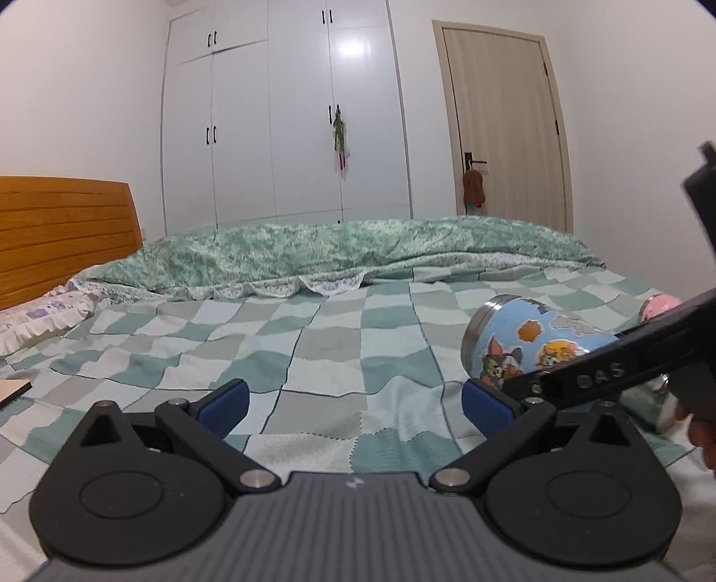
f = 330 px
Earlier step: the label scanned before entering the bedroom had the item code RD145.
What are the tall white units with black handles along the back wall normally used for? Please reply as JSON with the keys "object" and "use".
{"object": "white wardrobe", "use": "storing clothes and other belongings"}
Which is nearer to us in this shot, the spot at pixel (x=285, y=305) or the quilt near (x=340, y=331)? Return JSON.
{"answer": "quilt near (x=340, y=331)"}
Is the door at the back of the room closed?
Yes, the door at the back is closed.
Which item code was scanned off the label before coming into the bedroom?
Item code RD145
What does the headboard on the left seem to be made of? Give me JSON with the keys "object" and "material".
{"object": "headboard", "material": "wood"}
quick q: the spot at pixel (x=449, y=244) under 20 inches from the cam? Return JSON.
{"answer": false}
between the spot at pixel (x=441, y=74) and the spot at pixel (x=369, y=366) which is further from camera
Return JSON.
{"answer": "spot at pixel (x=441, y=74)"}
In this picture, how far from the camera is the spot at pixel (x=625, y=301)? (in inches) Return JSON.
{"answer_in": 20.3}
